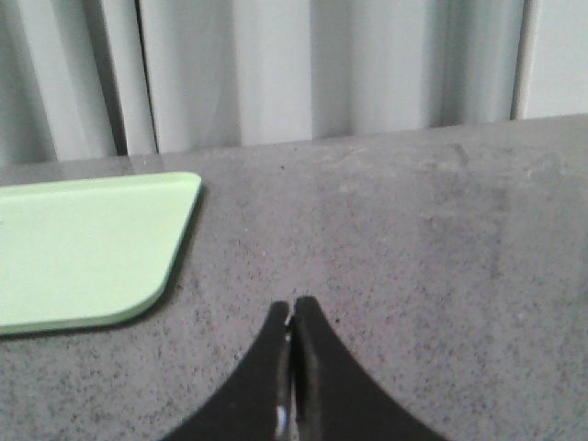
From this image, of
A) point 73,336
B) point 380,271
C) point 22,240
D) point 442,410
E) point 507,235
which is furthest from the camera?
point 22,240

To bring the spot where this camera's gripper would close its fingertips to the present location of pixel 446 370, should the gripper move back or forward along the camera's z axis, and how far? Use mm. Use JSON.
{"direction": "forward", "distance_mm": 131}

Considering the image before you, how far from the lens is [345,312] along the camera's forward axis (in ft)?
0.978

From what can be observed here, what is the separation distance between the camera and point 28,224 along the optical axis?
45.7 centimetres

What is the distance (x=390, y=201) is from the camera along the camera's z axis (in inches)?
17.72

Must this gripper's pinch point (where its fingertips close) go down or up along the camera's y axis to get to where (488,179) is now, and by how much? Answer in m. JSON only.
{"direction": "up", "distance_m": 0.064}

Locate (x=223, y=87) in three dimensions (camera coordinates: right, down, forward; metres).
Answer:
(-0.097, -0.174, 0.648)

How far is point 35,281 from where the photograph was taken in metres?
0.360

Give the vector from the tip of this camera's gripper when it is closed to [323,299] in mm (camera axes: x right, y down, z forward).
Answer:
(20, 30, 197)

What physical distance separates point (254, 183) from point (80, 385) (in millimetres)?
308

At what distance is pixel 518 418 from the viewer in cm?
21.8

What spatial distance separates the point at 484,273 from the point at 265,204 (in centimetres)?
22.5

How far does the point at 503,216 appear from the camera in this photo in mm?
403

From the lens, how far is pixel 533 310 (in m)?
0.287

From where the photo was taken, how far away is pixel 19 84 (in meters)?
0.658

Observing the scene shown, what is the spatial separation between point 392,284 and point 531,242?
0.126 m

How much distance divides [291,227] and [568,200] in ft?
0.840

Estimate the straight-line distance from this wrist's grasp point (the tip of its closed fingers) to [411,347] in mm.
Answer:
170

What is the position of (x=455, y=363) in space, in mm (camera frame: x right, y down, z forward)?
(91, 85, 252)

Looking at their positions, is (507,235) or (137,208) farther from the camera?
(137,208)

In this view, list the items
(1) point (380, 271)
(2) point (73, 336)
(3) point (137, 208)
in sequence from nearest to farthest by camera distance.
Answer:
(2) point (73, 336)
(1) point (380, 271)
(3) point (137, 208)

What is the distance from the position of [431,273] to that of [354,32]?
408 mm

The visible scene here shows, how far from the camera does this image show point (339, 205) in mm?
453

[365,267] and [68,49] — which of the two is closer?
[365,267]

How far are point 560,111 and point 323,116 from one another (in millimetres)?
346

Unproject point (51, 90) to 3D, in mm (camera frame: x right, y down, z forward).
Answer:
(-332, -166, 634)

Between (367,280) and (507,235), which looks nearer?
(367,280)
